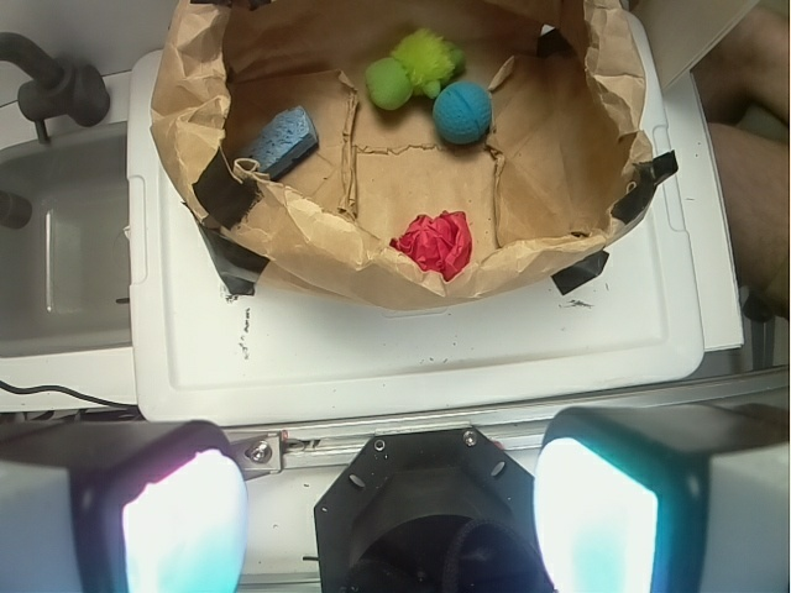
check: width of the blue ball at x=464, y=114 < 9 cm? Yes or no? Yes
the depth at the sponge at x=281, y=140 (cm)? 28.3
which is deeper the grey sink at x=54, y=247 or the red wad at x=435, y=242 grey sink
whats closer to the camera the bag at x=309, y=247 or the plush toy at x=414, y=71 bag
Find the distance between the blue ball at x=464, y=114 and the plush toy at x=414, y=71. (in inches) 1.8
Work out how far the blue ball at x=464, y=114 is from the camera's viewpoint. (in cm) 26.6
